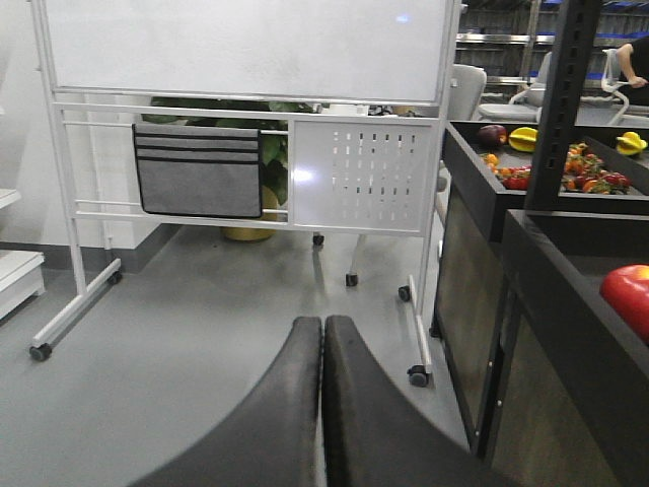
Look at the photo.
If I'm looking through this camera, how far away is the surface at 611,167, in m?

1.34 m

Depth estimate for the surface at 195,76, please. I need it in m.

1.50 m

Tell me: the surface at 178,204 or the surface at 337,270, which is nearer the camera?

The surface at 178,204

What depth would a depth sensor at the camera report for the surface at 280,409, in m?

0.08 m

